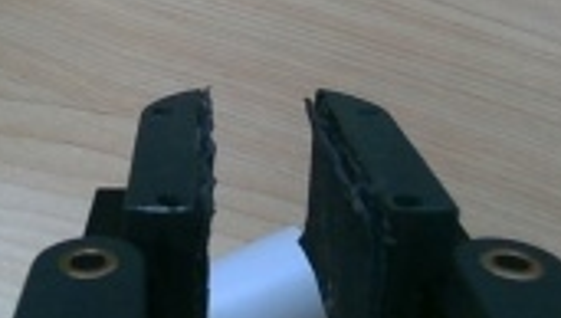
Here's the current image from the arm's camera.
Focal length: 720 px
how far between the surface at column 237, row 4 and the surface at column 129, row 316 19.5cm
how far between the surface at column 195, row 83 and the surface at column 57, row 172 5.2cm
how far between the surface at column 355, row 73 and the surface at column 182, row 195 15.9cm
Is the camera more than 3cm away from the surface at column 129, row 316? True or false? True
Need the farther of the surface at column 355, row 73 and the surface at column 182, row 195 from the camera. The surface at column 355, row 73
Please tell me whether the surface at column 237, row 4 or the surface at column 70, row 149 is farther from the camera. The surface at column 237, row 4
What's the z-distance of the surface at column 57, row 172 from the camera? 20.7cm
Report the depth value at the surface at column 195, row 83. 22.6cm
